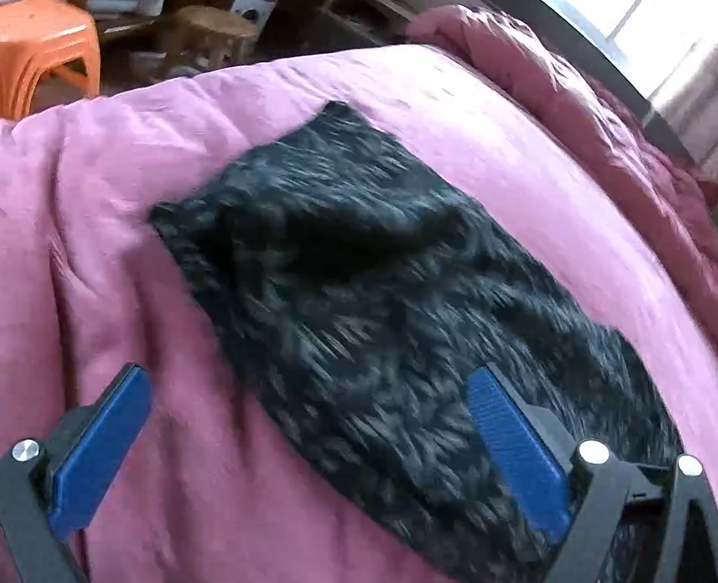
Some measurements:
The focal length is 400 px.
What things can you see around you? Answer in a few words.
Dark patterned cloth, pink bedding, stools, curtain, window
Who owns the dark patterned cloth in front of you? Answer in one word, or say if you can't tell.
Unknown
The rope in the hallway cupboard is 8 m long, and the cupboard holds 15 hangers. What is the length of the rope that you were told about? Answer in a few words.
8 m
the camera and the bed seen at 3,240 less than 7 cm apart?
no
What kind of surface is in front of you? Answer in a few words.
A bed with pink bedding
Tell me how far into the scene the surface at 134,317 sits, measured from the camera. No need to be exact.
12 cm
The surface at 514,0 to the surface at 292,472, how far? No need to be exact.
197 cm
